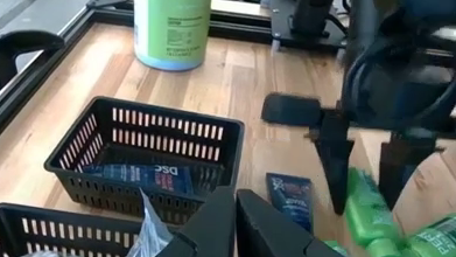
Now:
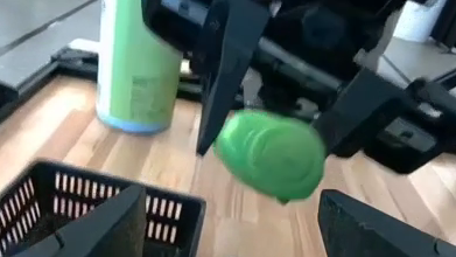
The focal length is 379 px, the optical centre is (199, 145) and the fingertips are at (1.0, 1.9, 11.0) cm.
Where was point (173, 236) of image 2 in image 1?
[216, 155]
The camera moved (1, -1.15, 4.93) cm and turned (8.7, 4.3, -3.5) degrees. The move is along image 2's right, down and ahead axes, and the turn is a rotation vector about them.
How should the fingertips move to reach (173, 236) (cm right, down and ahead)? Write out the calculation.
In image 1: (216, 155)
Lens distortion: small
Without the rotation = (216, 155) rotated by (-8.7, -4.3, 3.5) degrees = (185, 213)
Shift in y = 213 − 236 = -23 px
Pixels from centre = 213 − 145 = 68 px
Depth = (focal length × move down − pixels from centre × move ahead) / shift = (379 × (-1.15) − 68 × 4.93) / (-23) = (-435.85 − 335.24) / (-23) = -771.09 / (-23) = 33.5 cm
Right of the camera = (x − centre x) × depth / focal length = (173 − 199) × 33.5 / 379 = -2.3 cm
Down from the camera = (y − centre y) × depth / focal length = (236 − 145) × 33.5 / 379 = 8.0 cm
From the fingertips = (right, down, depth) − fingertips = (-2.3, 8.0, 33.5) − (1.0, 1.9, 11.0) = (-3.3, 6.1, 22.5) cm
Between the fingers? no
